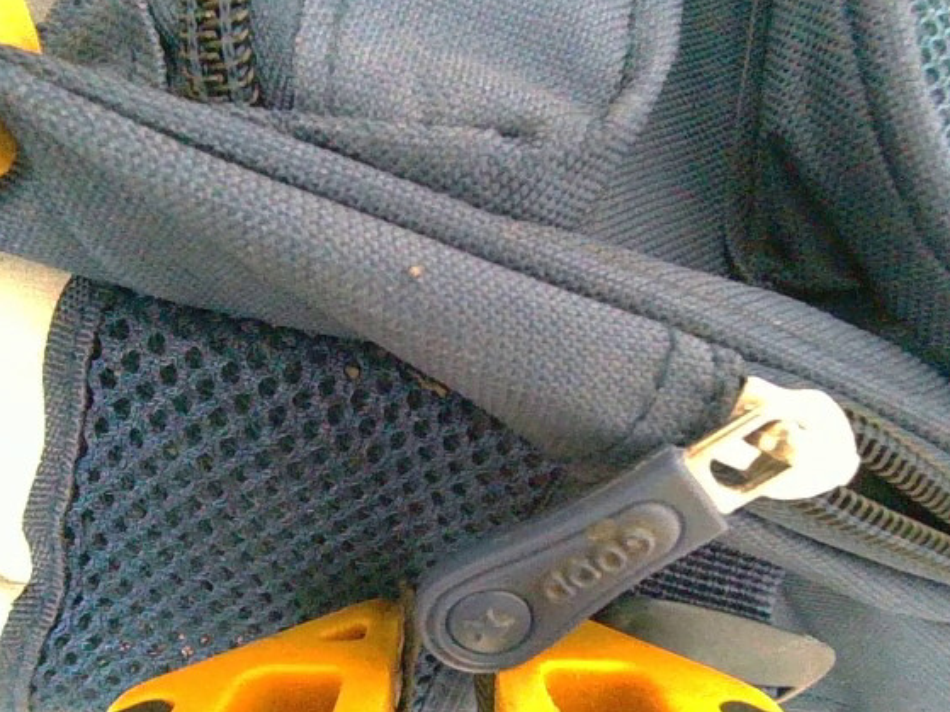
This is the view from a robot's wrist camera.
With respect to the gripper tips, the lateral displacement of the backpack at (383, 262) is 7 mm to the left.
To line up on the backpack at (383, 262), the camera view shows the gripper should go up.
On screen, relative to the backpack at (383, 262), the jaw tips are lower.
